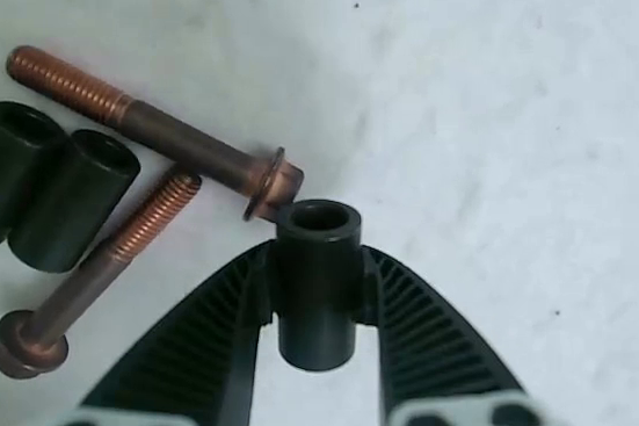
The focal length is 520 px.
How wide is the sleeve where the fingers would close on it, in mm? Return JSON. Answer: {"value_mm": 22}
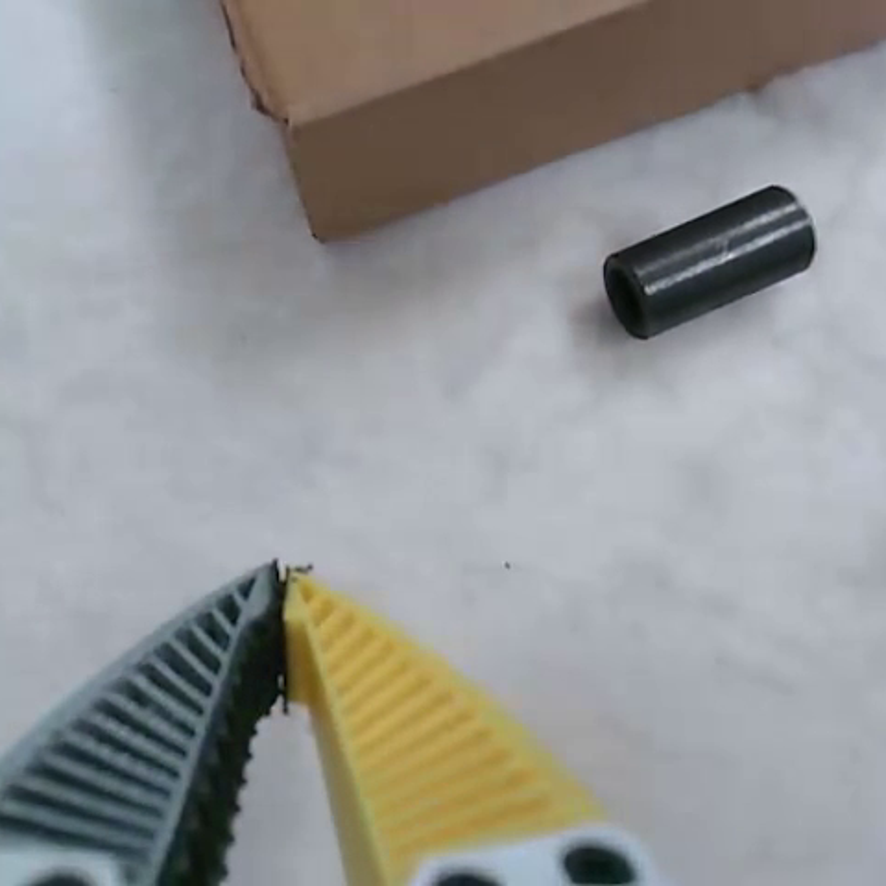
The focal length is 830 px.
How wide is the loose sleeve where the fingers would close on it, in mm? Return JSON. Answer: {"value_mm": 17}
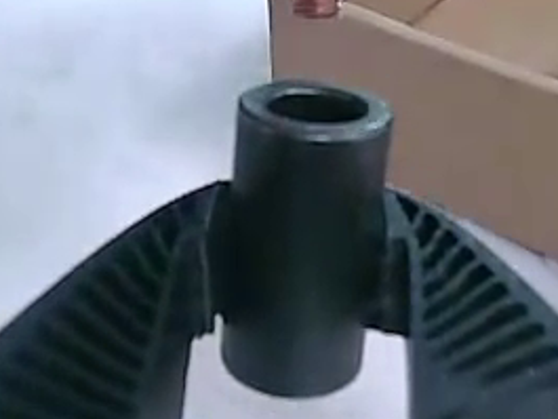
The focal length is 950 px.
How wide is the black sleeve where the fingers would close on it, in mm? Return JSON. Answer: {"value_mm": 21}
